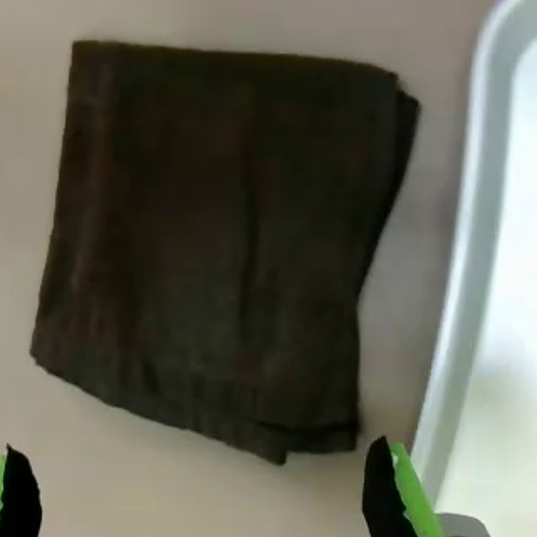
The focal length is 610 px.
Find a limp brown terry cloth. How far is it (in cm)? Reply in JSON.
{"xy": [230, 183], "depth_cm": 25.2}
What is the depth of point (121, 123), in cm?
27.2
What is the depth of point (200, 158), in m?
0.257
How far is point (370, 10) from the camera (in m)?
0.231
